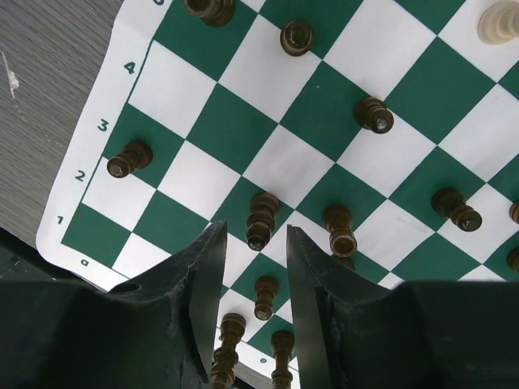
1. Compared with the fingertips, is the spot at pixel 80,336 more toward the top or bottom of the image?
bottom
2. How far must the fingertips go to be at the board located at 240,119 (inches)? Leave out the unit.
2.4
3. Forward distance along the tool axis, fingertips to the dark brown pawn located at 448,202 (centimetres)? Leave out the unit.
2.2
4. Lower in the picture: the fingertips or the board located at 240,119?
the fingertips
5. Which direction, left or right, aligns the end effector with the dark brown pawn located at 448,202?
right
